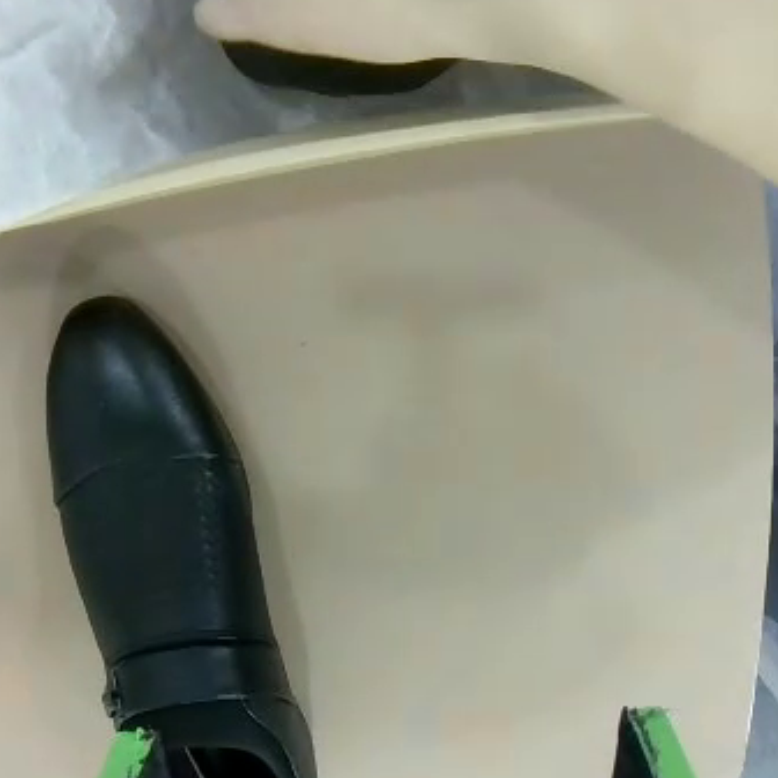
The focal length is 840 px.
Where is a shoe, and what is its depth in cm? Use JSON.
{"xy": [147, 459], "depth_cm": 32.7}
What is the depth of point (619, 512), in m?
0.391
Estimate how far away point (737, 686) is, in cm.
43.3
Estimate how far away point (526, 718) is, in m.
0.433
